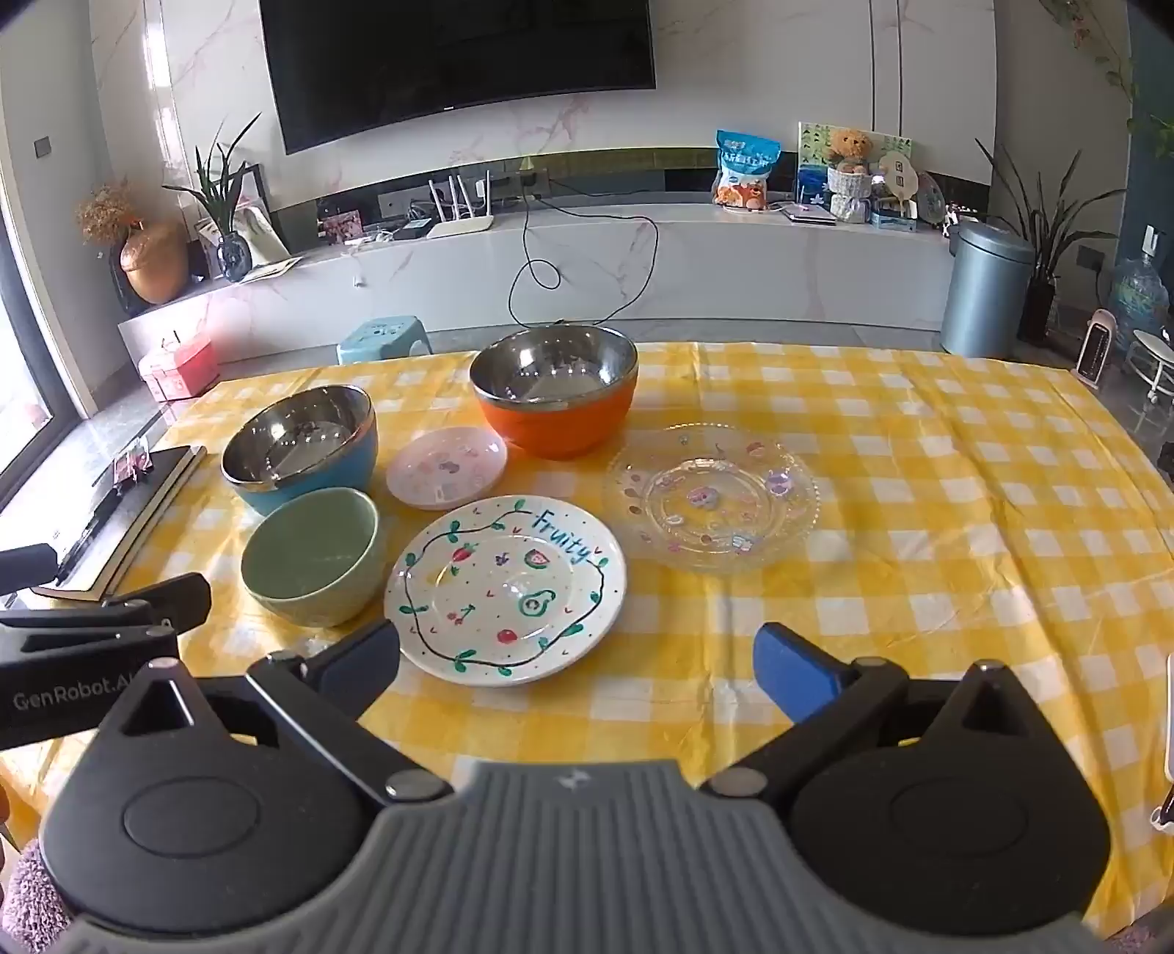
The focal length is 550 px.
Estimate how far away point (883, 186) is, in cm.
126.1
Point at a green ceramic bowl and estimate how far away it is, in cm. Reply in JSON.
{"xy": [312, 555], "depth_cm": 33.0}
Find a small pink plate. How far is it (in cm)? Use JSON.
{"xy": [448, 467], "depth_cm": 41.8}
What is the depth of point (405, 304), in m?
1.537
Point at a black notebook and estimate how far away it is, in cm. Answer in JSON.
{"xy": [118, 514], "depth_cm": 38.8}
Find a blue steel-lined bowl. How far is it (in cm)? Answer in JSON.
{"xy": [301, 448], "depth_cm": 39.2}
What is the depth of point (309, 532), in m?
0.329
